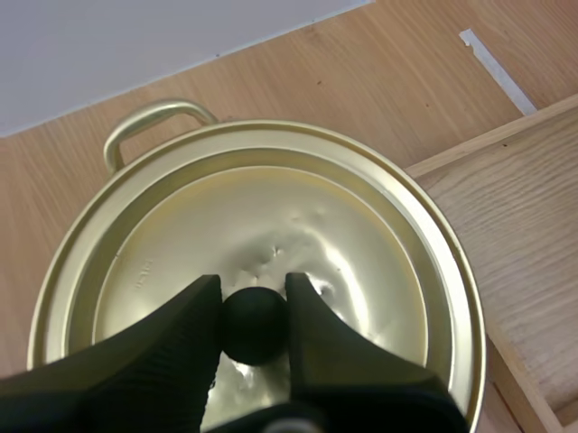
what is the distance from camera to the spot at (446, 78) minus the distance to the spot at (356, 258)
Use a full sentence. Subtracting the depth of the spot at (356, 258) from that of the spot at (446, 78) gives 0.122m.
camera to the lid located at (270, 208) distance pls
Use a full sentence. The lid located at (270, 208) has a depth from the camera of 0.148m.
depth of the spot at (240, 80)
Use a full sentence. The distance between the lens and the spot at (240, 80) is 0.264m.
Tell me the distance between the camera and the spot at (134, 235). Use a full sentence. The spot at (134, 235) lies at roughly 0.144m from the camera.
distance from camera to the spot at (427, 54)? Use a full sentence. The range from the camera to the spot at (427, 54) is 0.273m.
